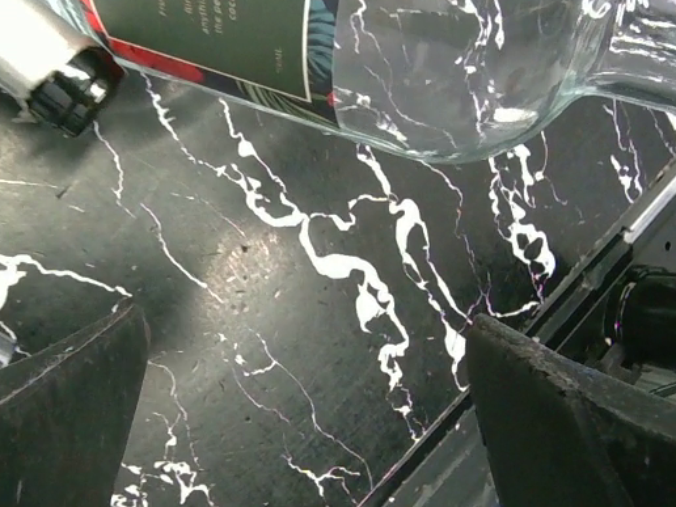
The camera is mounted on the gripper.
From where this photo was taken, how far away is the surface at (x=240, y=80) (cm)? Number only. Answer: 15.0
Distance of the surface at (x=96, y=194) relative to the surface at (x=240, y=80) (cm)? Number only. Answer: 10.0
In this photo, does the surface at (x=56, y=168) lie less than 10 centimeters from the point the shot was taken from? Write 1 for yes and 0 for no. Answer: 0
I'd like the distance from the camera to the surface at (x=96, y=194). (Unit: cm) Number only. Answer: 21.9
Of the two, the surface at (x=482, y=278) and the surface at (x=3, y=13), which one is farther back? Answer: surface at (x=482, y=278)
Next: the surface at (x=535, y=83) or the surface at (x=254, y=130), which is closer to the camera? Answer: surface at (x=535, y=83)
